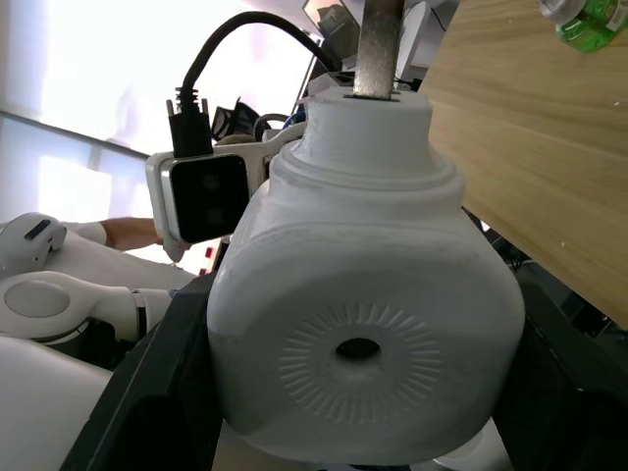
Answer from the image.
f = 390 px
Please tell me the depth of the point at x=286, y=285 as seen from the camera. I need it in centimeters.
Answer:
About 6.2 cm.
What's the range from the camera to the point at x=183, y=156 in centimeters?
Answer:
About 17.9 cm.
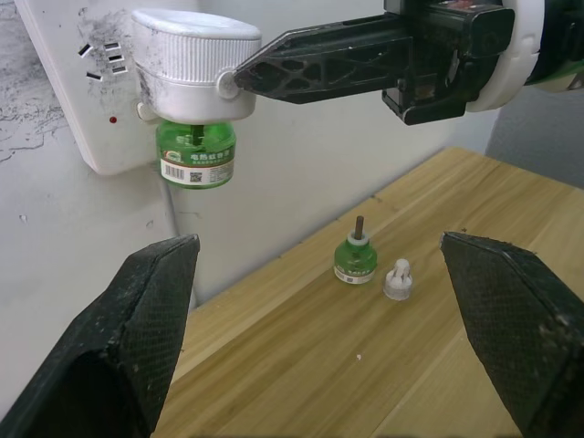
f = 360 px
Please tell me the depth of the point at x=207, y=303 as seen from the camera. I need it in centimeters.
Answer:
About 37.5 cm.
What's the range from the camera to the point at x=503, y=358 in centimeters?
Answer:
About 7.3 cm.
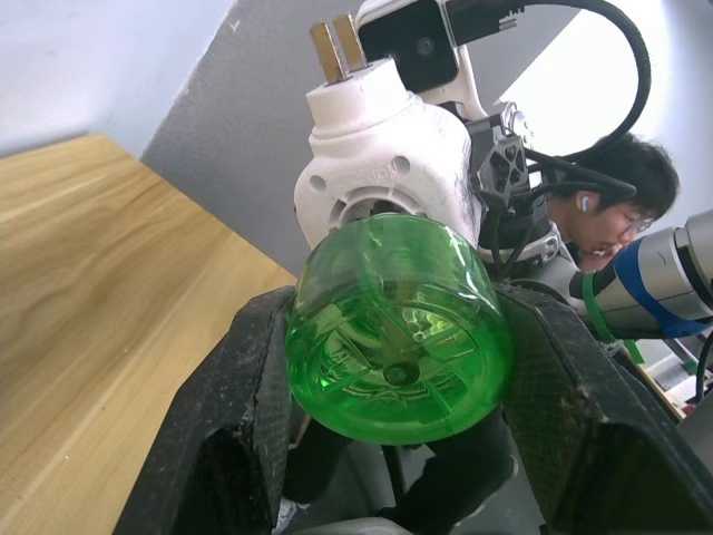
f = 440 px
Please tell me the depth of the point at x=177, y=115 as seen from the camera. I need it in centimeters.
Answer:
About 68.3 cm.
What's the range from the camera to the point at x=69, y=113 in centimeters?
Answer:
About 44.1 cm.
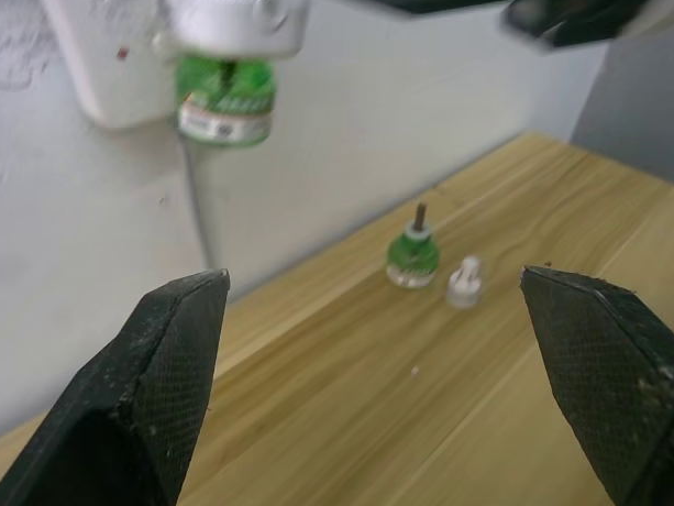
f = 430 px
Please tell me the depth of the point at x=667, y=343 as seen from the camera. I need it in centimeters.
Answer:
About 6.6 cm.
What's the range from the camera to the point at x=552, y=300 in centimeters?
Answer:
About 9.0 cm.
